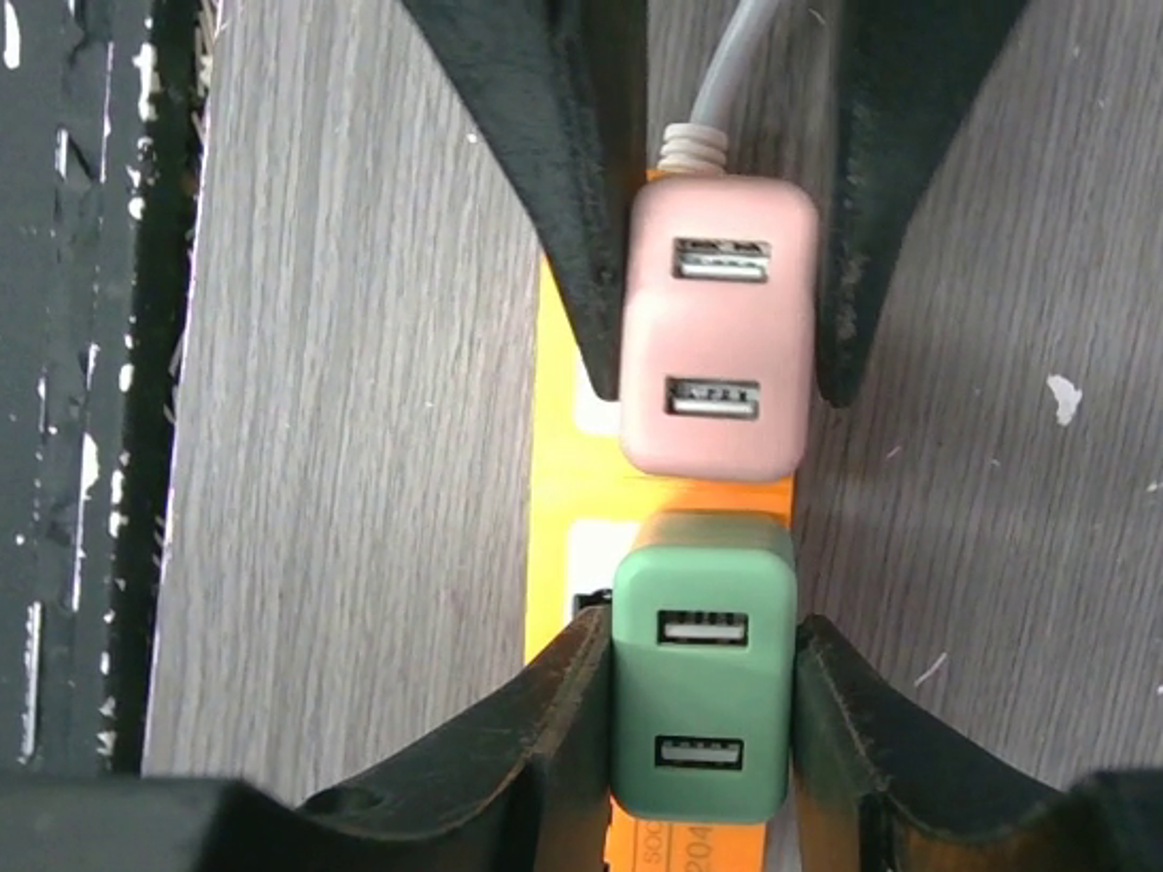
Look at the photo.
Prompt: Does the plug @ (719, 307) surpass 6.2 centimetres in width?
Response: No.

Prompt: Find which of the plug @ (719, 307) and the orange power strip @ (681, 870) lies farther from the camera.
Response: orange power strip

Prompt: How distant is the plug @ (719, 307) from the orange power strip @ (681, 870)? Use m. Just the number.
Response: 0.109

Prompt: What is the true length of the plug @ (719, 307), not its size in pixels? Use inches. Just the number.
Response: 1.5

